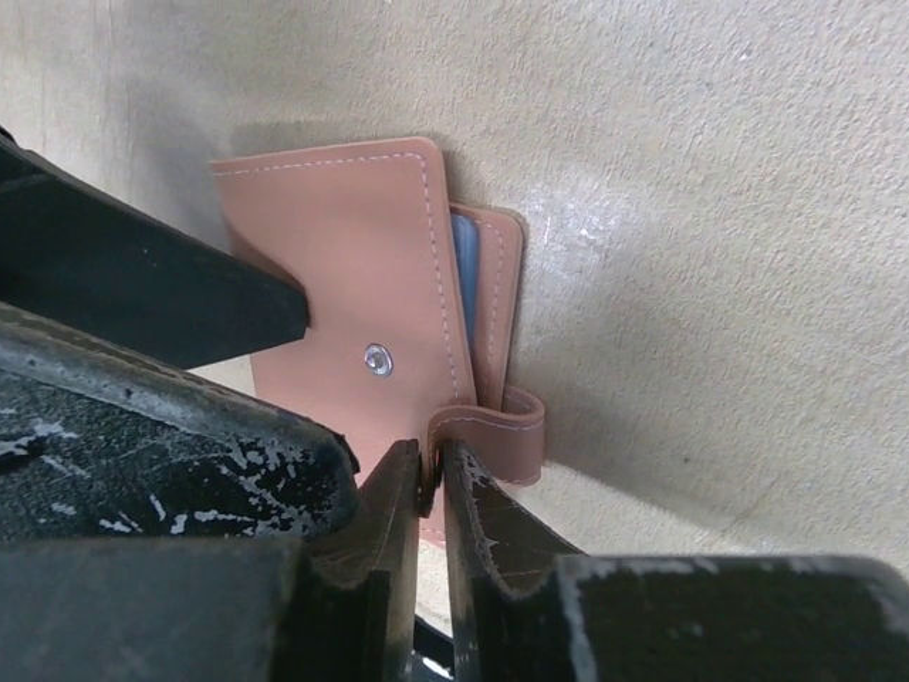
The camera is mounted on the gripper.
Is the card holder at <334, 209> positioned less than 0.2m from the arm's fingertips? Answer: Yes.
